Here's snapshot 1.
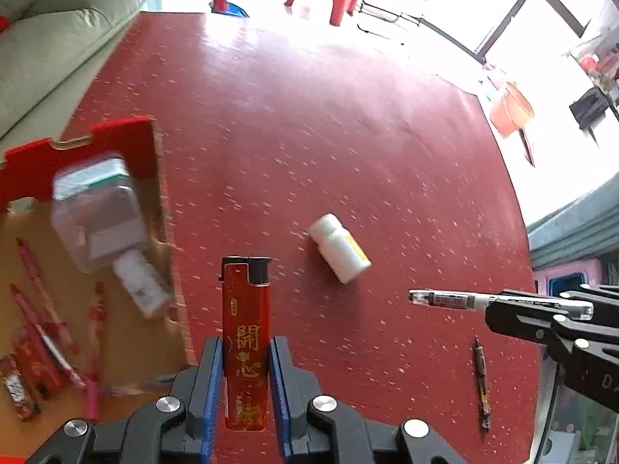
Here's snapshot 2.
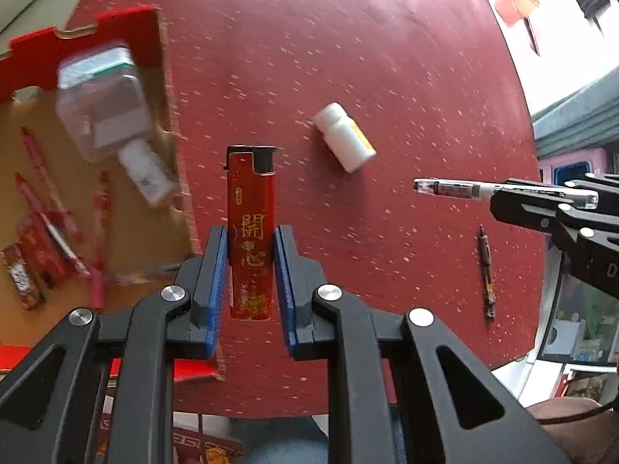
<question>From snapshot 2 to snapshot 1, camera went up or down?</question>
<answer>Up</answer>
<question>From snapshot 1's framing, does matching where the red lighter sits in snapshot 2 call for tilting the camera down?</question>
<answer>Yes</answer>
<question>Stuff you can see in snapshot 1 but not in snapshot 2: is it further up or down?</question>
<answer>Up</answer>
